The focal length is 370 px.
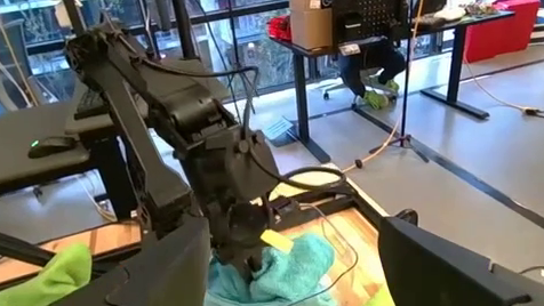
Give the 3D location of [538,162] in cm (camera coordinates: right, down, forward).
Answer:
(171.3, 6.5, 239.7)

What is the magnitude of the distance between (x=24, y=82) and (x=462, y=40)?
332.1 centimetres

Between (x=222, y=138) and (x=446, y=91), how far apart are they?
11.899 ft

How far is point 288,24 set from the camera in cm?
273.2

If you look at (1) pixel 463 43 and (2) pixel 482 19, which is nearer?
(2) pixel 482 19

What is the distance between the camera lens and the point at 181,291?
0.254 feet

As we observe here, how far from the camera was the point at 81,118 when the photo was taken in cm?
100.1

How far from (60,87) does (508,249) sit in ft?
11.428

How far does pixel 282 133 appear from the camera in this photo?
3058 mm

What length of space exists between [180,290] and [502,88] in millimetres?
4114

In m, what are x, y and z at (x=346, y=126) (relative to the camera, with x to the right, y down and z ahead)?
(0.637, -0.226, 3.201)

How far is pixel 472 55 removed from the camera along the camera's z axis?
4.052m

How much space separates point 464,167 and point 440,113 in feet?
2.919

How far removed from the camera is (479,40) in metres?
3.997

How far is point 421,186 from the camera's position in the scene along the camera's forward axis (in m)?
2.314

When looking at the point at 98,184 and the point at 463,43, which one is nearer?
the point at 98,184

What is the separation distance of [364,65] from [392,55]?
0.252 metres

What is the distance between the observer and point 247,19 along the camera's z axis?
11.744 feet

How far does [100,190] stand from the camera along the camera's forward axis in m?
2.599

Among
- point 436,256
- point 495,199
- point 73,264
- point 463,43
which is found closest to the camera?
point 436,256

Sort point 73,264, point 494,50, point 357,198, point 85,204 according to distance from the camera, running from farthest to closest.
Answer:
point 494,50, point 85,204, point 357,198, point 73,264

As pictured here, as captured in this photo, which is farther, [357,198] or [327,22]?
[327,22]

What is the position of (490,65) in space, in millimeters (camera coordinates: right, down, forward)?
(2353, -937, 4056)
